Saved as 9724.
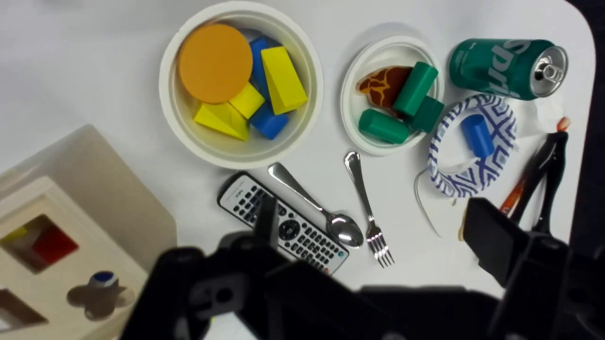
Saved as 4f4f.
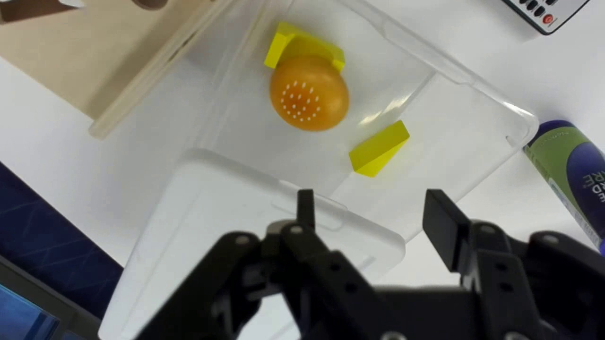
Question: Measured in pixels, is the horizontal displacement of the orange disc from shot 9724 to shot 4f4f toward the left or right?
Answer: right

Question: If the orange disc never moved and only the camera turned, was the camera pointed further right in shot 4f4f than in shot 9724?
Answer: no

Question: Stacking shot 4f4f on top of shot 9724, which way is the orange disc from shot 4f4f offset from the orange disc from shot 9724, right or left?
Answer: right

